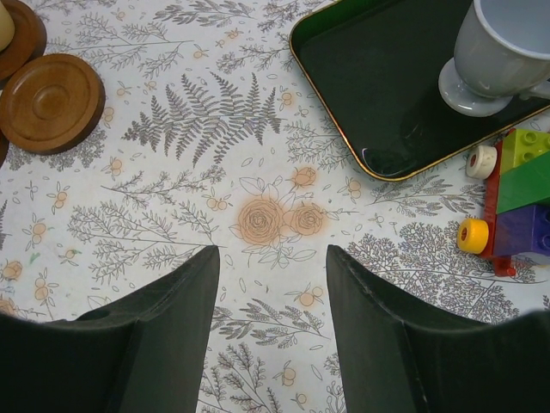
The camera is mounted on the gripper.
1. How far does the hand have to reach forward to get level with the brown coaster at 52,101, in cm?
22.4 centimetres
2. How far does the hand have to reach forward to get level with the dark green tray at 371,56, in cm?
24.0 centimetres
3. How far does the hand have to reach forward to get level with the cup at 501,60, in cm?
13.0 centimetres
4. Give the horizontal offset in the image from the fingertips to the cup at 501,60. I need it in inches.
5.7 inches to the right
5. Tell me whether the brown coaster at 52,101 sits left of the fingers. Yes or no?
Yes
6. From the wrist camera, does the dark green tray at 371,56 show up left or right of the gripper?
Right
